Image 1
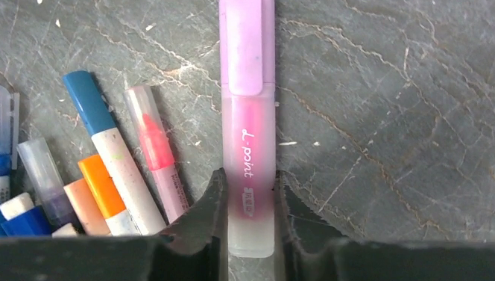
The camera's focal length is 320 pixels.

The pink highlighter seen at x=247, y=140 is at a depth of 14 cm.
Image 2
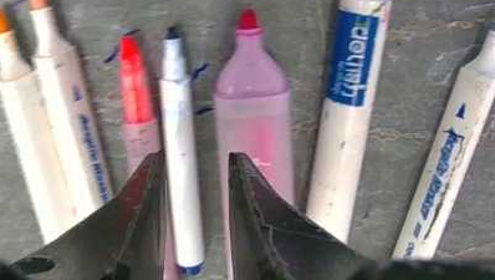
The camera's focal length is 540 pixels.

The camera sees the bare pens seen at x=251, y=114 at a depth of 16 cm.
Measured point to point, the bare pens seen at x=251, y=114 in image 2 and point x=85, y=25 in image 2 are 6 cm apart.
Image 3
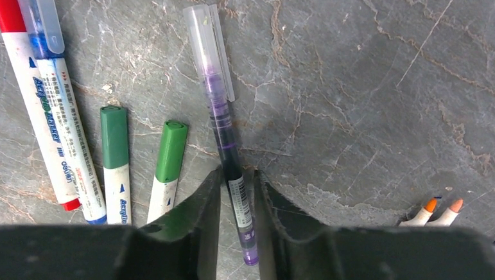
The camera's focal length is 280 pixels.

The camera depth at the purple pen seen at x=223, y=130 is 13 cm.
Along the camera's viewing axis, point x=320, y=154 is 15 cm out.
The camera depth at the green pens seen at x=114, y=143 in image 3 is 14 cm.
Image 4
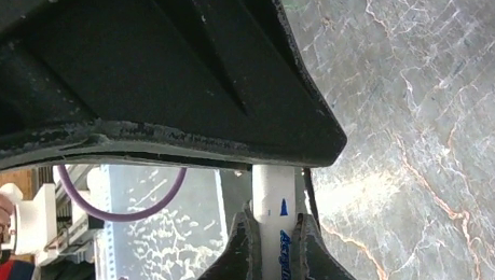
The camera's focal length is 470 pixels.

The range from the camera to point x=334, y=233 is 30 cm.
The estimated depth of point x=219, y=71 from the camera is 11 cm.
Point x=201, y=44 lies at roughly 11 cm from the camera.
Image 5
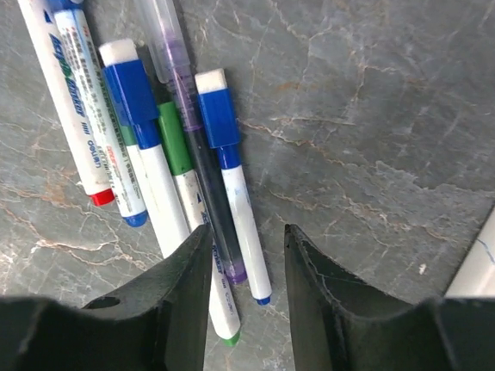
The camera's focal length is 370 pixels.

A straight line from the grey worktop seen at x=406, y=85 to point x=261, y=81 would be 6 cm long.
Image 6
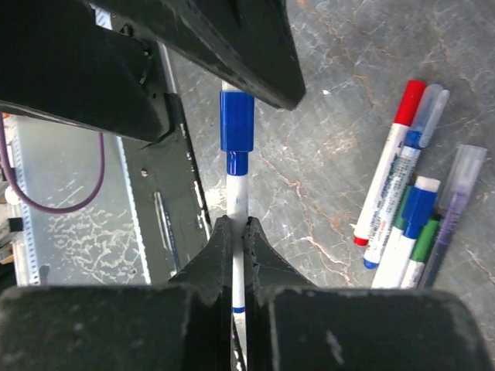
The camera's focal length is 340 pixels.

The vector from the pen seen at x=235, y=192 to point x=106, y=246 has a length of 40 cm.
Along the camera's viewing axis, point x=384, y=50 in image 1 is 14 cm out.
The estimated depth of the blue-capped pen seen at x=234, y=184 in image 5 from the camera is 16 cm.
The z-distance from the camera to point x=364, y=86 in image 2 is 16 cm.
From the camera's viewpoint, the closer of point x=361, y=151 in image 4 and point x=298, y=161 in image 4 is point x=298, y=161 in image 4.
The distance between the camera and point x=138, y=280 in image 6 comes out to 43 cm.
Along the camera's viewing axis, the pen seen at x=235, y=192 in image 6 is 14 cm out.
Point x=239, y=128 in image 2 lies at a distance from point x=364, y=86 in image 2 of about 4 cm.
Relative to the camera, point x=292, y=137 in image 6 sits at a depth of 29 cm.
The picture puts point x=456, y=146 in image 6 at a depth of 22 cm.
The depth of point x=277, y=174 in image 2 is 17 cm.
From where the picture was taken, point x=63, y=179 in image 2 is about 17 cm away.
